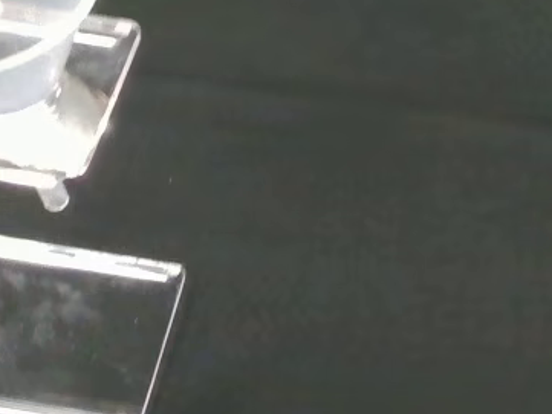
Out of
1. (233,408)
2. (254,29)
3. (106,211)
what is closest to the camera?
(233,408)

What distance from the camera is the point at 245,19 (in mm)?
633

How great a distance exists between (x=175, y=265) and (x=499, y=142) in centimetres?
21.2

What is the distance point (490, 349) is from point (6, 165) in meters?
0.272

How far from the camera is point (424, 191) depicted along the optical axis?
54.2 centimetres

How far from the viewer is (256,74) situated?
60.0 centimetres

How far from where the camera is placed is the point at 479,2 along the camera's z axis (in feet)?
2.120

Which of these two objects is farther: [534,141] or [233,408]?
[534,141]

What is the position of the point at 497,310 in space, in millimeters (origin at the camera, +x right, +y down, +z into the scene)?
(118, 55, 492)

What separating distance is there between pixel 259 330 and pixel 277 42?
0.221m

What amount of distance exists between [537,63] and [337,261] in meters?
0.210

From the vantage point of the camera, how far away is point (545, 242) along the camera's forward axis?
520 millimetres

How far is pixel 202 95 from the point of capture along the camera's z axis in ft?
1.931

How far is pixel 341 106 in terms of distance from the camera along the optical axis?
58.4cm

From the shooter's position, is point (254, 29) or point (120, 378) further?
point (254, 29)

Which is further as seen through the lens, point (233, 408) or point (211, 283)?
point (211, 283)

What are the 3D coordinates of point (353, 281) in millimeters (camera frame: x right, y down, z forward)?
(42, 41, 503)

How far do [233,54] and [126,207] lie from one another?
0.139m

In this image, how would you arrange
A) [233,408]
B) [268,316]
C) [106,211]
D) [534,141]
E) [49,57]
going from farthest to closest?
[534,141], [106,211], [268,316], [233,408], [49,57]

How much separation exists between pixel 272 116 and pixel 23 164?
11.01 inches

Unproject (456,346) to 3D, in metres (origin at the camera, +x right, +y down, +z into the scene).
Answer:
(0.094, 0.072, 0.478)

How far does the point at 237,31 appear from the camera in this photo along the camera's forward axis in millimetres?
626

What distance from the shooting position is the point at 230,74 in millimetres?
600
